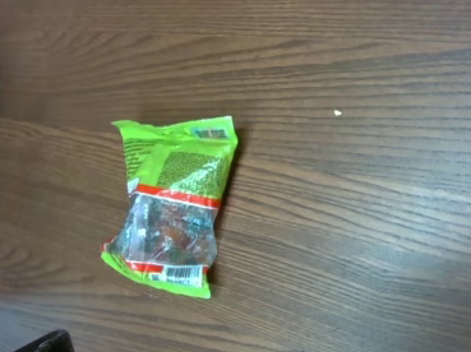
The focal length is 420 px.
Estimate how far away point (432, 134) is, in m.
0.340
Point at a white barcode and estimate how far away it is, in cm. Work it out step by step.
Location: (169, 274)
Edges: (164, 276), (202, 276)
Span in the image = 202 − 164 = 38 px
True span ≈ 3.9 cm
Distance = focal length × true span ÷ span in the image = 420 × 3.9 ÷ 38 = 43.1 cm
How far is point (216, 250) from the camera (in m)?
0.404
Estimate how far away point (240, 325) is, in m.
0.395
